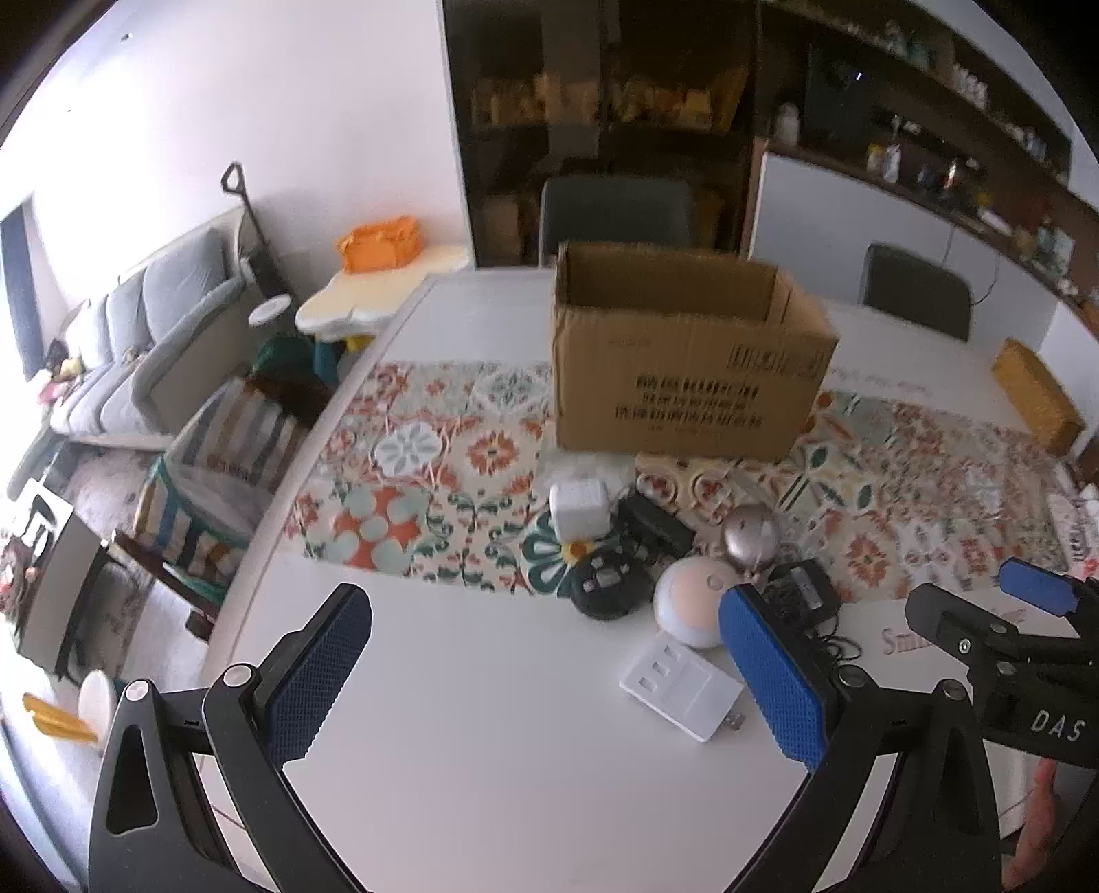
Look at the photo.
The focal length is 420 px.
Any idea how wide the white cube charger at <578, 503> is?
0.044 meters or so.
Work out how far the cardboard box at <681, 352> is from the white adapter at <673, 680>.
Approximately 0.233 meters.
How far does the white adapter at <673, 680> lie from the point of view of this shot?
Maybe 0.246 meters.
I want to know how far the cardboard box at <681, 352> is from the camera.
Close to 0.296 meters.
